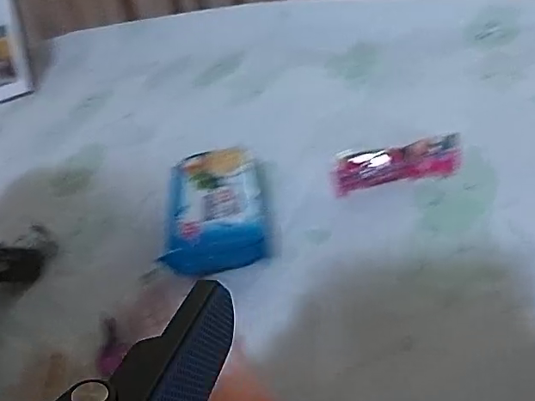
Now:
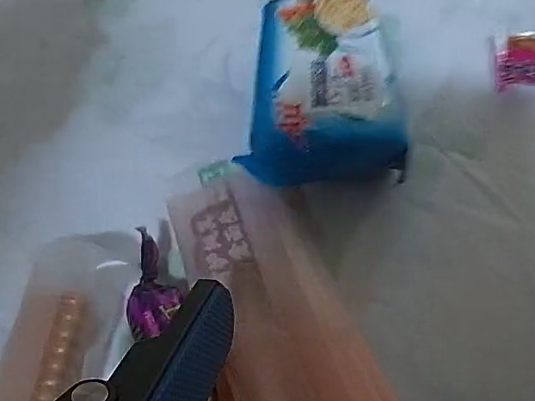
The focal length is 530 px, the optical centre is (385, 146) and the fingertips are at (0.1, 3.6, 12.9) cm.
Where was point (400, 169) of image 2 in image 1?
[268, 256]
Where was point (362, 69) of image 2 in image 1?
[236, 195]
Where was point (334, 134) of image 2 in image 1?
[216, 235]
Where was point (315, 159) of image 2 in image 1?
[205, 253]
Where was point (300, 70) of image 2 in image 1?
[196, 202]
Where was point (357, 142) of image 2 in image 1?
[232, 238]
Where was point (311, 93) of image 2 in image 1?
[202, 214]
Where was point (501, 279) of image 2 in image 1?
[339, 311]
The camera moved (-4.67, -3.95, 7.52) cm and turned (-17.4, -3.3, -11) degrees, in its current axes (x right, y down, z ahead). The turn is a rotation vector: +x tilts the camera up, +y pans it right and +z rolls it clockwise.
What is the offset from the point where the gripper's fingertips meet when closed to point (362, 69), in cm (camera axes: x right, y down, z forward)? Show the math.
Match in image 1: (236, 195)
Lens distortion: too large to triangulate
Depth ~ 17.4 cm
Right of the camera = (x - centre x) * depth / focal length = (362 - 385) * 17.4 / 530 = -0.8 cm
Down from the camera = (y - centre y) * depth / focal length = (69 - 146) * 17.4 / 530 = -2.5 cm
From the fingertips = (right, down, depth) - fingertips = (-0.8, -2.5, 17.4) - (0.1, 3.6, 12.9) = (-0.9, -6.1, 4.5) cm
Between the fingers? no
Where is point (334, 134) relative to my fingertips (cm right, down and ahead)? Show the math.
Match in image 1: (216, 235)
Lens distortion: small
Without the rotation = (216, 235) rotated by (17.4, 3.3, 11) degrees = (250, 43)
Shift in y = 43 - 134 = -91 px
Pixels from centre = 43 - 146 = -103 px
Depth = (focal length * move down - pixels from centre * move ahead) / shift = (530 * (-3.95) - (-103) * 7.52) / (-91) = (-2093.5 - (-774.56)) / (-91) = -1318.94 / (-91) = 14.5 cm
Right of the camera = (x - centre x) * depth / focal length = (334 - 385) * 14.5 / 530 = -1.4 cm
Down from the camera = (y - centre y) * depth / focal length = (134 - 146) * 14.5 / 530 = -0.3 cm
From the fingertips = (right, down, depth) - fingertips = (-1.4, -0.3, 14.5) - (0.1, 3.6, 12.9) = (-1.5, -3.9, 1.6) cm
Between the fingers? no
